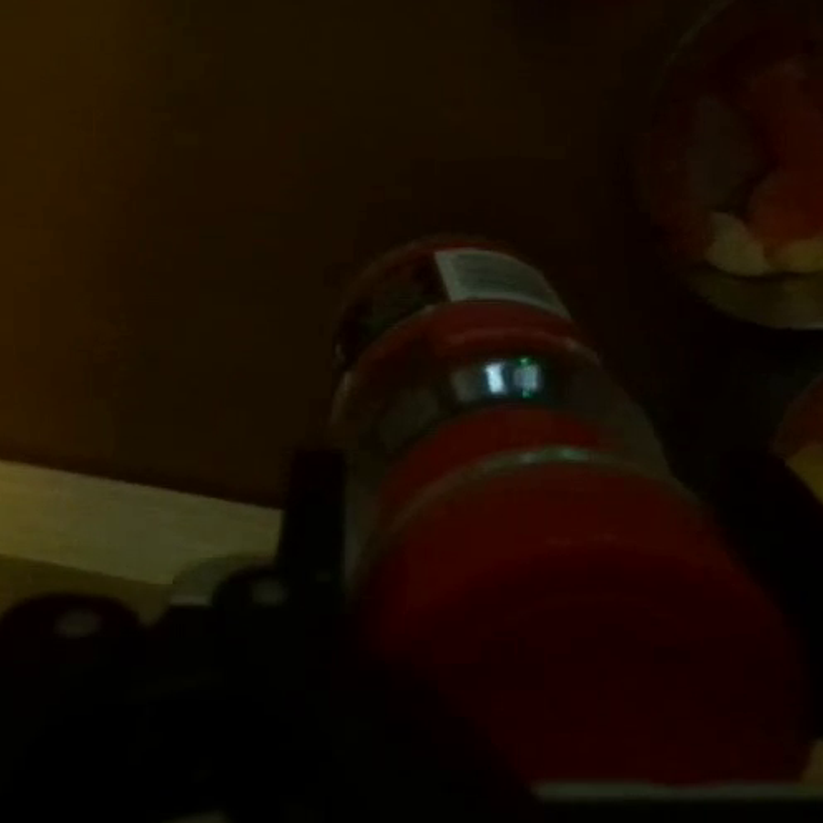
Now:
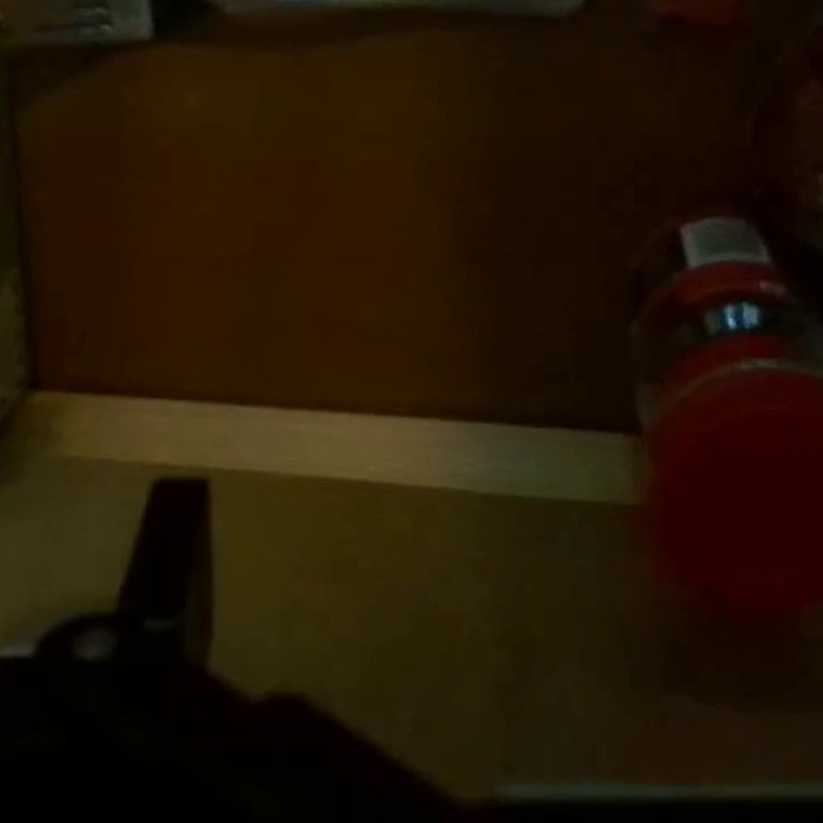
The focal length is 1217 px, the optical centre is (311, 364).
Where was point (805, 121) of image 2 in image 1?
[705, 138]
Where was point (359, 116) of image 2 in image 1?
[110, 50]
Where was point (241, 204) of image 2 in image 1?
out of view
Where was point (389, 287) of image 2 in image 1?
[127, 300]
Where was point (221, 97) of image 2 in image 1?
out of view
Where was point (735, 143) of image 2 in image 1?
[611, 158]
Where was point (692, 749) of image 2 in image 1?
out of view
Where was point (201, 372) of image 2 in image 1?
out of view
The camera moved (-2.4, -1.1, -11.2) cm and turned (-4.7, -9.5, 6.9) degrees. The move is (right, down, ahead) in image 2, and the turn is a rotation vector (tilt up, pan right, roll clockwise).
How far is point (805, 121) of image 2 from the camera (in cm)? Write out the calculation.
In image 1: (705, 138)
Lens distortion: small
Without the rotation = (705, 138) rotated by (4.7, 9.5, -6.9) degrees = (914, -50)
Parallax in y = -50 - 121 = -171 px
Pixels from centre = -50 - 364 = -414 px
Depth = (focal length × move down - pixels from centre × move ahead) / parallax = (1217 × (-1.1) - (-414) × (-11.2)) / (-171) = (-1338.7 - 4636.8) / (-171) = -5975.5 / (-171) = 34.9 cm
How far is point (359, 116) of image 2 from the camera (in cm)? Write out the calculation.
In image 1: (110, 50)
Lens distortion: small
Without the rotation = (110, 50) rotated by (4.7, 9.5, -6.9) degrees = (268, -38)
Parallax in y = -38 - 116 = -154 px
Pixels from centre = -38 - 364 = -402 px
Depth = (focal length × move down - pixels from centre × move ahead) / parallax = (1217 × (-1.1) - (-402) × (-11.2)) / (-154) = (-1338.7 - 4502.4) / (-154) = -5841.1 / (-154) = 37.9 cm
